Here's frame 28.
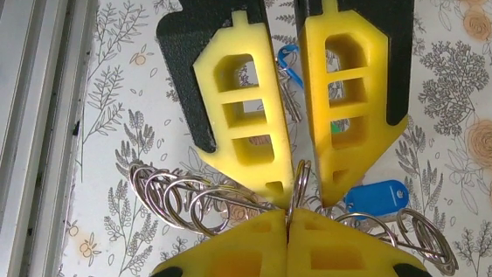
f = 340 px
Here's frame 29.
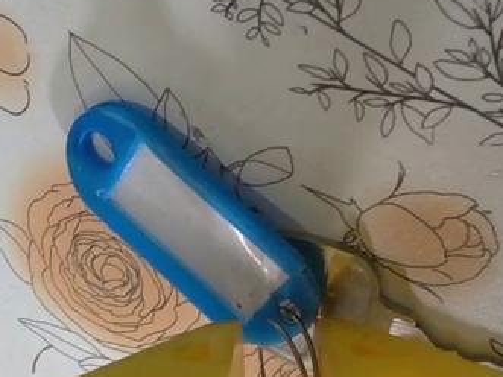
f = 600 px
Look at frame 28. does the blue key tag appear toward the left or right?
Right.
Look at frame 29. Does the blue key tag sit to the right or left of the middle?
Left.
